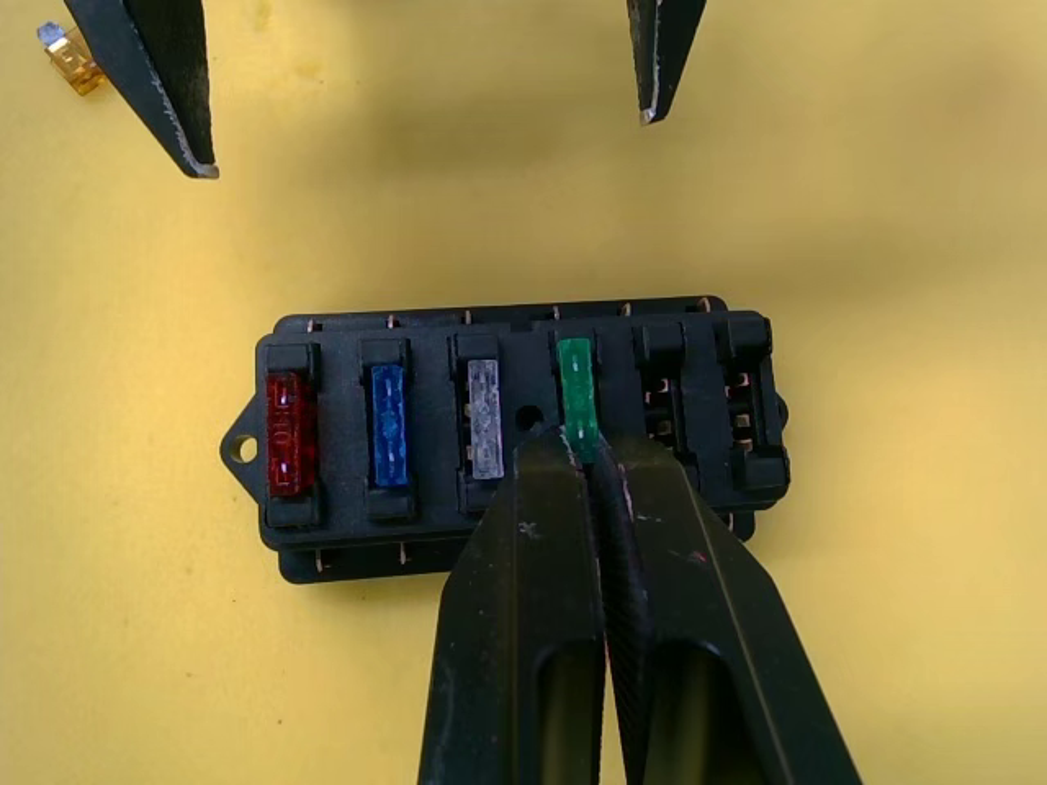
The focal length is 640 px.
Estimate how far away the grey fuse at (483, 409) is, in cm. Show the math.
True span ≈ 1.9 cm
Edge pixels: (481, 360), (487, 477)
Span in pixels = sqrt((487 - 481)^2 + (477 - 360)^2) = 117 px
Distance = focal length * true span / span in pixels = 640 * 1.9 / 117 = 10.4 cm
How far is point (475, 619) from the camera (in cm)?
6.1
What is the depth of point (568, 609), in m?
0.060
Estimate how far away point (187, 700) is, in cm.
11.8
